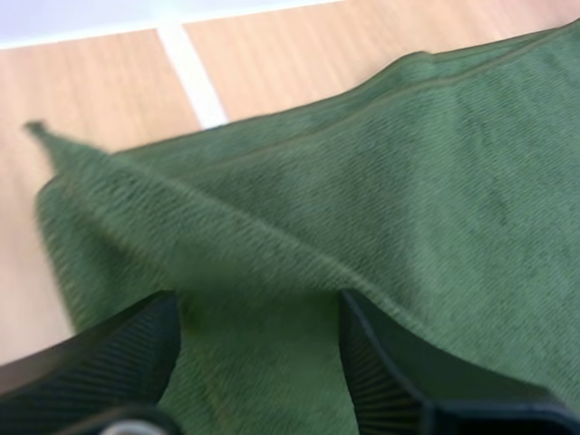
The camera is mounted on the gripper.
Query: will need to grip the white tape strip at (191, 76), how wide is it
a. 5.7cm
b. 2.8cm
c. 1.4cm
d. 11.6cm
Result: c. 1.4cm
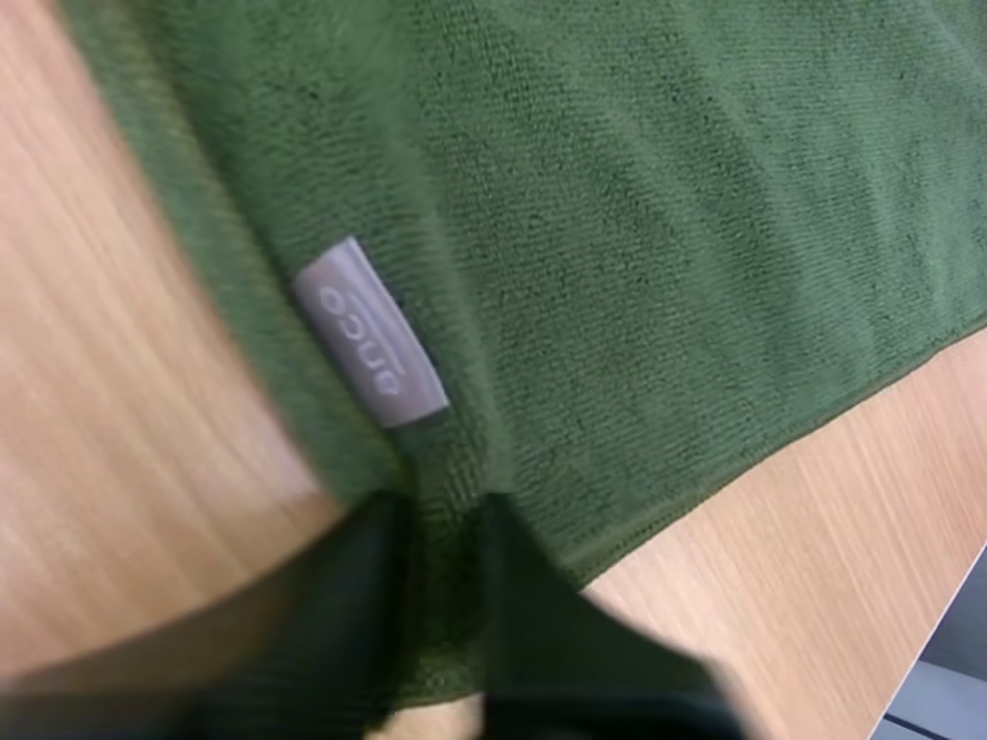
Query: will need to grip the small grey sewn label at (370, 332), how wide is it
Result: 1.5cm
